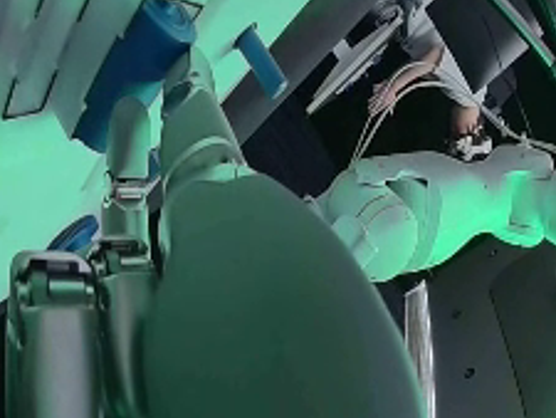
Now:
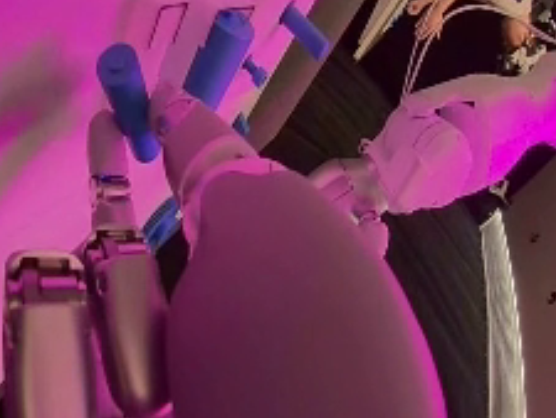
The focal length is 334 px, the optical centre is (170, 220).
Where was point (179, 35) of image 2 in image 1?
[89, 8]
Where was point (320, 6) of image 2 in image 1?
[283, 42]
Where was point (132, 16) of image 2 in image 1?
out of view
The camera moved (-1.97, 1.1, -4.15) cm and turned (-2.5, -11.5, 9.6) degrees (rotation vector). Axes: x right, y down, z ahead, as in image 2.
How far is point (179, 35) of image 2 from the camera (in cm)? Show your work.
Same point in image 1: (89, 8)
Lens distortion: too large to triangulate
Depth ≈ 14.5 cm
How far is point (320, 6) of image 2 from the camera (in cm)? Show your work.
Same point in image 1: (283, 42)
Lens distortion: too large to triangulate
Depth ≈ 33.9 cm
